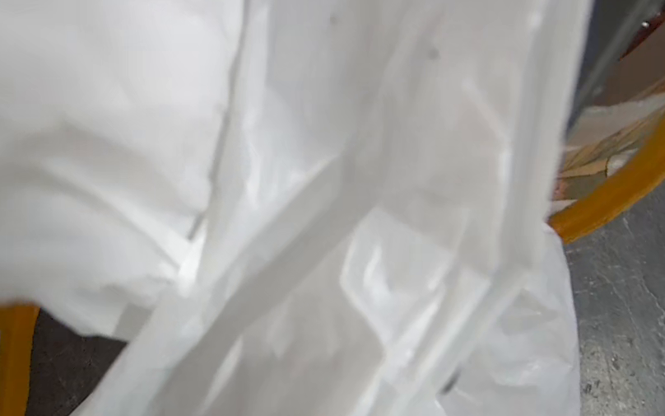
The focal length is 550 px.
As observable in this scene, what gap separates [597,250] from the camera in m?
0.420

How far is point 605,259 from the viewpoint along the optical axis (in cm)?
41.7

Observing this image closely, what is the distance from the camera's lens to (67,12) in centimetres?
5.3

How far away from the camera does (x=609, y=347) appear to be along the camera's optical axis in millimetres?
392

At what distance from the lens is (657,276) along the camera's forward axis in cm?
41.3

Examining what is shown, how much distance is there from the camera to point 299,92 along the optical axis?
6.8cm

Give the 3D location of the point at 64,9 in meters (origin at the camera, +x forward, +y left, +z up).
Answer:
(0.053, 0.027, 0.019)

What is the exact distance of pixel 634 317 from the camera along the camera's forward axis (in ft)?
1.316

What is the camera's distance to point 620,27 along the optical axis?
0.222 ft

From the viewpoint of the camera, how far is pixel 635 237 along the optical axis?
0.425 metres
